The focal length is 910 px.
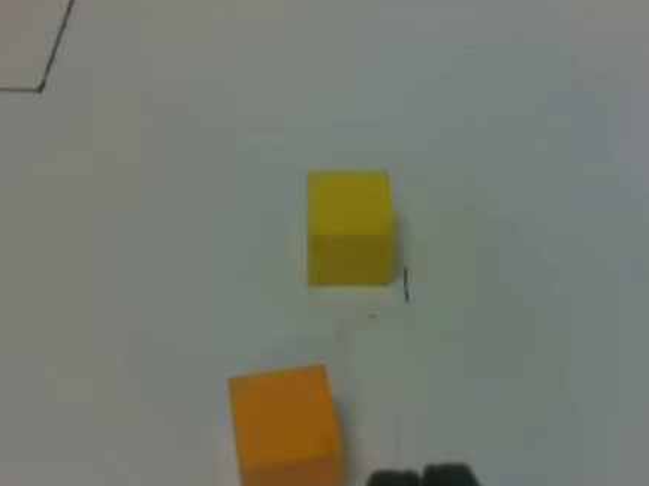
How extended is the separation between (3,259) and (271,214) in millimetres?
130

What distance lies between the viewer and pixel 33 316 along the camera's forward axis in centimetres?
43.0

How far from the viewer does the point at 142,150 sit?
1.652 feet

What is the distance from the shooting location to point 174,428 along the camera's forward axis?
15.51 inches

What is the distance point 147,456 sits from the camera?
1.262 ft

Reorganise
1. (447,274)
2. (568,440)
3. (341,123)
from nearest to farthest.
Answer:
(568,440) < (447,274) < (341,123)

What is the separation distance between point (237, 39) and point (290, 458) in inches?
12.00

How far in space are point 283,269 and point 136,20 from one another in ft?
0.706

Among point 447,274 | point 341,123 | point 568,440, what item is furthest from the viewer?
point 341,123

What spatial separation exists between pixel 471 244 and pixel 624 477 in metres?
0.142

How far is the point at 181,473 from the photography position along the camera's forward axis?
0.380 metres

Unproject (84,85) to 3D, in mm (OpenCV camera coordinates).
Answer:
(-135, -89, 535)

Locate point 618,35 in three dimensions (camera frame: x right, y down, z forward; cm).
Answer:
(19.1, -13.5, 59.0)

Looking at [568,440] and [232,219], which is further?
[232,219]

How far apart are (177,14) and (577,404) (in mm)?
345

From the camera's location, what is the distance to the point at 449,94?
0.545m

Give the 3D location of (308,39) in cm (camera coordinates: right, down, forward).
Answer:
(-0.9, -12.5, 57.3)

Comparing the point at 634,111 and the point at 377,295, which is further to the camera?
the point at 634,111

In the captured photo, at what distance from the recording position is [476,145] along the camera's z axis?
51.7 cm

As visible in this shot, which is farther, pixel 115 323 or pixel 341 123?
pixel 341 123

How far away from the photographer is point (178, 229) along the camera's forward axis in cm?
46.7

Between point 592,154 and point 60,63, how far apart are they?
0.311 metres

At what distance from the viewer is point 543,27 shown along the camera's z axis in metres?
0.592
